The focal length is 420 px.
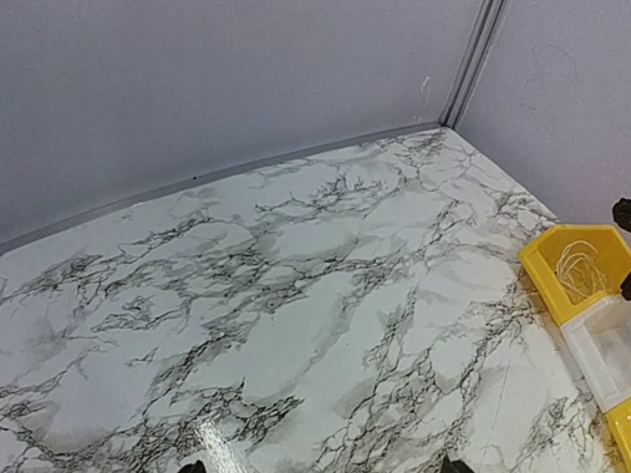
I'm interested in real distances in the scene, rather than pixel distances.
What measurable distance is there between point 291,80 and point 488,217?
1.162 ft

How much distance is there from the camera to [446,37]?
67.6 cm

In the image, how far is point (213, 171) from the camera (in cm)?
59.9

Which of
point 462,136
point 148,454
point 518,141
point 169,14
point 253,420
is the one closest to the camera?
point 148,454

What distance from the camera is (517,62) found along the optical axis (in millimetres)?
680

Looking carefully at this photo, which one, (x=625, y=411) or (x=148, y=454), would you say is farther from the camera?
(x=625, y=411)

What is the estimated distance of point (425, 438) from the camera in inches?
13.82

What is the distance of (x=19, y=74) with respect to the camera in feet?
1.114

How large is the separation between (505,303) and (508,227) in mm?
161

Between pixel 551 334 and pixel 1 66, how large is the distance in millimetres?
697

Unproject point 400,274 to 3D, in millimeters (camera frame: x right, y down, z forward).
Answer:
(101, 45, 495)

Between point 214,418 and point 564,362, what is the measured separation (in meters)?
0.405

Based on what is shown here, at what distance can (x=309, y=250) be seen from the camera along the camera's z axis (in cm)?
49.8

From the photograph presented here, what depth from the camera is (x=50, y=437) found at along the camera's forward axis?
11.44 inches

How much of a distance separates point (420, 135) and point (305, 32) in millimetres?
319

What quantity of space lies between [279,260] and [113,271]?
0.621ft

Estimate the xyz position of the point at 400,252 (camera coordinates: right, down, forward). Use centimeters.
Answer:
(10.6, 1.9, 52.1)

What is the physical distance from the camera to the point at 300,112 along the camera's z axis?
616mm

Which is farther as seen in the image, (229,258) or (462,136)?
(462,136)

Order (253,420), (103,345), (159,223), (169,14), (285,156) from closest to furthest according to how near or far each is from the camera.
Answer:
(253,420)
(103,345)
(169,14)
(159,223)
(285,156)

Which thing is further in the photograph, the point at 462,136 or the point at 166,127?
the point at 462,136

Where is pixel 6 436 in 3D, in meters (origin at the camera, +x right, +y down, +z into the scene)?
(-0.281, 0.174, 0.279)

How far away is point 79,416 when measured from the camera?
31.1cm
